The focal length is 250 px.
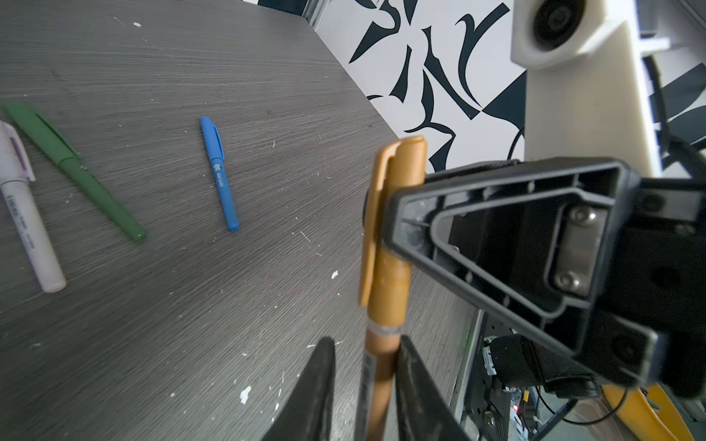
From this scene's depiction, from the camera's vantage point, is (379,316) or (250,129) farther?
(250,129)

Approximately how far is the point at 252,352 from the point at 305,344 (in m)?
0.050

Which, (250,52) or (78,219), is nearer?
(78,219)

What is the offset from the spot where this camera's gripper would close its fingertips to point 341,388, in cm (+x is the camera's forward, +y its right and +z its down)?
(14.9, -1.9, 11.3)

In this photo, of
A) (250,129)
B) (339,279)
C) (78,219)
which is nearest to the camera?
(78,219)

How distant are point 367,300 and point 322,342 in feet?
0.076

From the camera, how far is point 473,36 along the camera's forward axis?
19.85 inches

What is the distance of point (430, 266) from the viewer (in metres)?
0.072

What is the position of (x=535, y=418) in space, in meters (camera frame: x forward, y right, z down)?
(0.380, 0.268, 0.300)

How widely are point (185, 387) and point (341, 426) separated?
13.7 centimetres

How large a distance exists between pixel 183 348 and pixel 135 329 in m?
0.035

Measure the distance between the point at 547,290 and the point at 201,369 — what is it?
0.234 meters

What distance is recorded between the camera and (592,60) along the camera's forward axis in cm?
9.5

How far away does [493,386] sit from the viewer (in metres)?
0.351

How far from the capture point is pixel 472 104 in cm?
54.7

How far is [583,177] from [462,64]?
1.807ft

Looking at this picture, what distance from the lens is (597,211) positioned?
0.264ft

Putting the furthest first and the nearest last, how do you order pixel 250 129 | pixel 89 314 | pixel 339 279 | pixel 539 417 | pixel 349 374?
pixel 539 417 > pixel 250 129 > pixel 339 279 > pixel 349 374 > pixel 89 314

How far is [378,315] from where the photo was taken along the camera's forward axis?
7.8cm

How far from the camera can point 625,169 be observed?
0.078 metres

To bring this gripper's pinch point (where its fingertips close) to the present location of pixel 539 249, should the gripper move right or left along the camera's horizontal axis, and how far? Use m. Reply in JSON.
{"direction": "right", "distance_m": 0.065}

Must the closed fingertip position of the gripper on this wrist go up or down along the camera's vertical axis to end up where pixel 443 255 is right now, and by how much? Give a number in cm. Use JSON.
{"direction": "up", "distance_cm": 3.8}

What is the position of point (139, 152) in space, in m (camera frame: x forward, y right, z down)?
(0.241, -0.218, -0.053)

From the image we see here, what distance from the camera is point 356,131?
1.635ft

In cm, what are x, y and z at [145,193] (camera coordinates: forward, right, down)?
(22.6, -20.0, -1.5)

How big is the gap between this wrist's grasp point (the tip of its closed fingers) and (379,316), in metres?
0.026

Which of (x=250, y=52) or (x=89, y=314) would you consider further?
(x=250, y=52)
